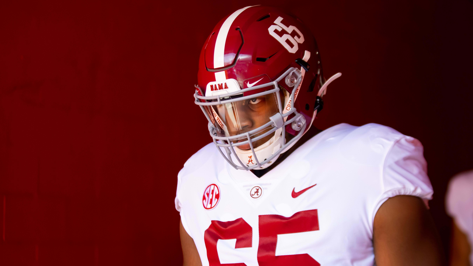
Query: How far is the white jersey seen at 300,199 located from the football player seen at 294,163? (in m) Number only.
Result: 0.1
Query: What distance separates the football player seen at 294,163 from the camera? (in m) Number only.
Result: 1.3
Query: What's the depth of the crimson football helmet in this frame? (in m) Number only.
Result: 1.3
